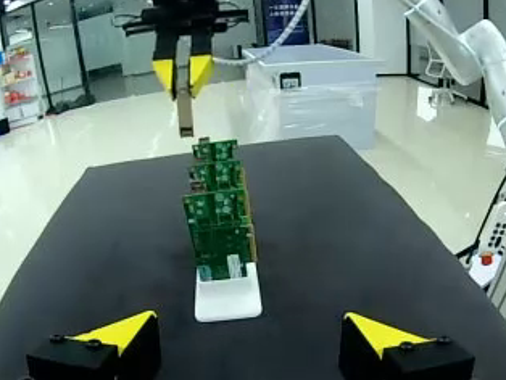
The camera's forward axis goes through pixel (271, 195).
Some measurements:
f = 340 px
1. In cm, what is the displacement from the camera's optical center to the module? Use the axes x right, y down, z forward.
(-4.3, 2.4, 35.1)
